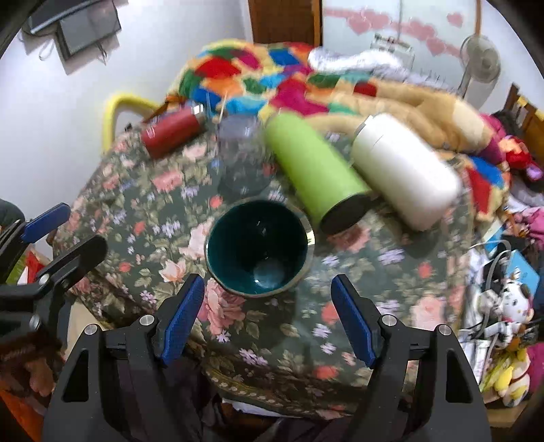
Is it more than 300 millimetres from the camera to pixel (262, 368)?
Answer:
no
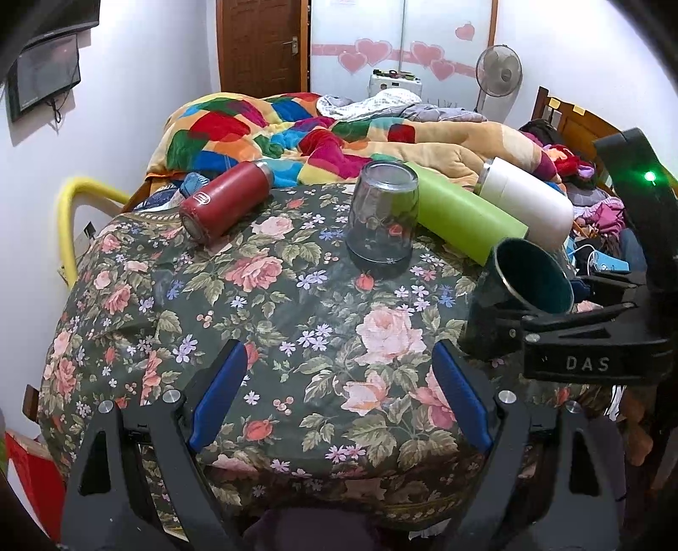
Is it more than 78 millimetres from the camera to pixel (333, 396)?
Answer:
yes
